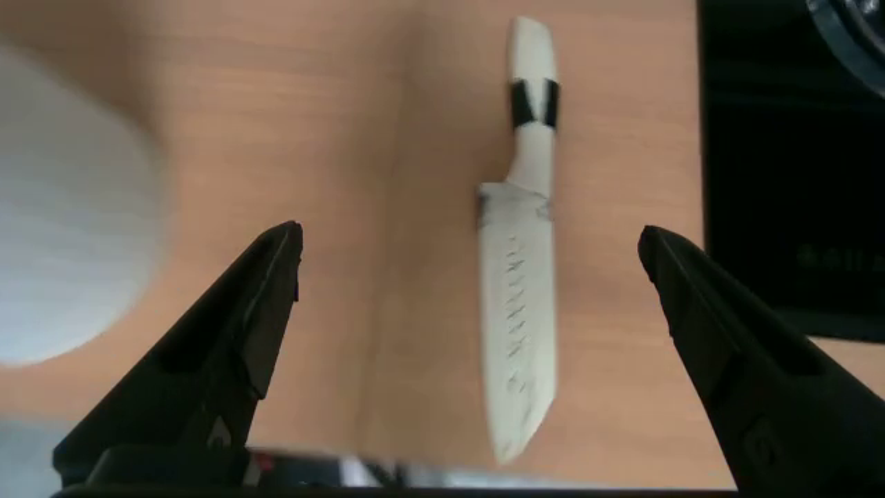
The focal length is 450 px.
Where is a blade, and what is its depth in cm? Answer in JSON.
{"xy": [517, 288], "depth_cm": 27.2}
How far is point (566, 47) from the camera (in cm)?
32.1
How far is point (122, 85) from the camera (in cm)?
31.4
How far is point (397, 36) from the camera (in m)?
0.322
